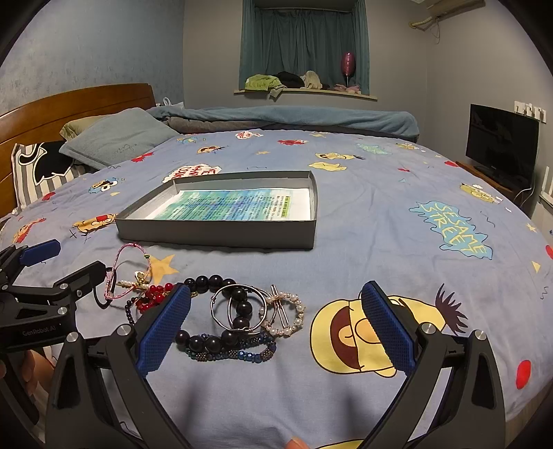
**Need to know the nearer one: the spot at [252, 86] or the spot at [141, 85].**
The spot at [141, 85] is closer.

**Looking at this photo, what's the depth of the spot at [342, 365]?**
It's about 13 cm away.

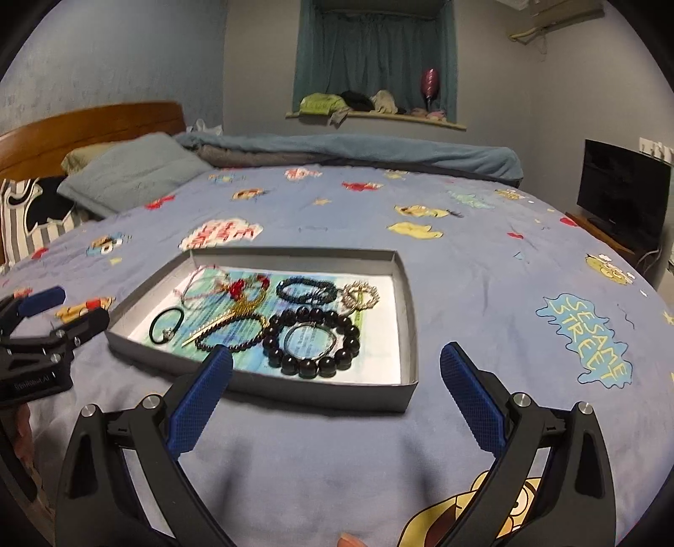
**Need to know the nearer one: the spot at [256, 235] or the spot at [392, 320].**
The spot at [392, 320] is closer.

**Looking at this photo, what's the depth of the spot at [242, 248]?**
It's about 33 cm away.

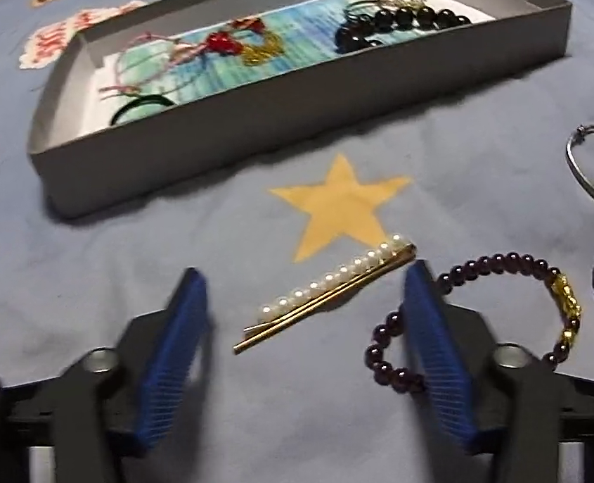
**Need to know the nearer one: the spot at [488, 112] or the spot at [425, 448].**
The spot at [425, 448] is closer.

**Looking at this photo, what's the depth of the spot at [373, 381]?**
It's about 13 cm away.

